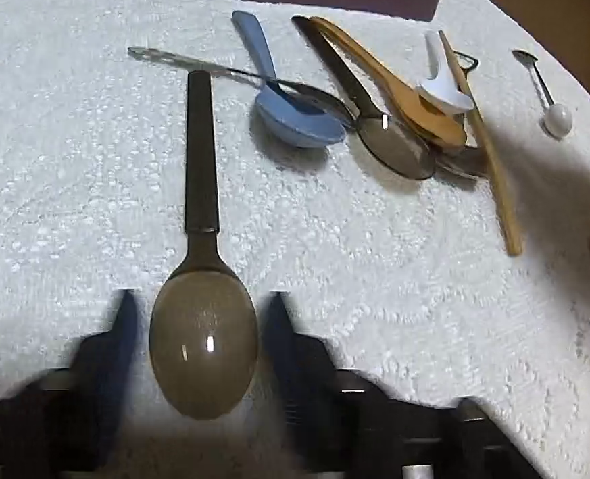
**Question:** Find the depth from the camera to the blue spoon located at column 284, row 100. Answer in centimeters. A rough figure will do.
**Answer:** About 19cm.

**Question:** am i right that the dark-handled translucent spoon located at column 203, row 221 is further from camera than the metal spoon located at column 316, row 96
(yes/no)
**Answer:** no

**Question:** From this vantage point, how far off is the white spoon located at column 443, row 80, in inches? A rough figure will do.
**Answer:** Estimated at 9in.

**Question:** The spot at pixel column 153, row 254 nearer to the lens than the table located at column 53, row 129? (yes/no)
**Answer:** yes

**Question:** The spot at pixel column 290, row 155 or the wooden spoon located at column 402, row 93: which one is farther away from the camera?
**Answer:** The wooden spoon located at column 402, row 93 is the farther one.

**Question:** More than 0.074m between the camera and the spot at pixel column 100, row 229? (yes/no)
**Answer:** yes

